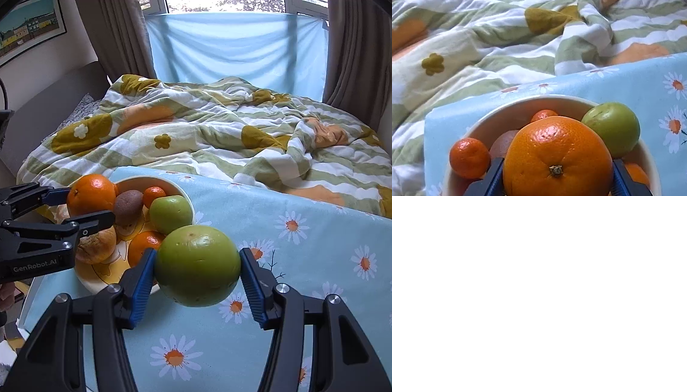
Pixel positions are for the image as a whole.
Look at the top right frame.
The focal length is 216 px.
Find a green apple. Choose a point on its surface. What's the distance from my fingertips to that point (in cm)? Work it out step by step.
Where the fingertips would meet: pixel (558, 164), depth ≈ 13.1 cm
Green apple: pixel (612, 128), depth ≈ 17.1 cm
Ahead = object depth - fingertip depth = 17.1 - 13.1 = 4.0 cm
Right of the fingertips ≈ 4.3 cm
Down from the fingertips ≈ -1.9 cm
Total distance = √(ahead² + right² + down²) = √(4.0² + 4.3² + (-1.9)²) = 6.2 cm
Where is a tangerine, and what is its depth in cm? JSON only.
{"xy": [469, 157], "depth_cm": 16.7}
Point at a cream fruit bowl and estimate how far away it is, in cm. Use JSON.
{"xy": [651, 169], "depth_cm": 18.5}
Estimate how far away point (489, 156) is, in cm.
18.5
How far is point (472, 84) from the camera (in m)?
0.47
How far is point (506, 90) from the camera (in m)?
0.30
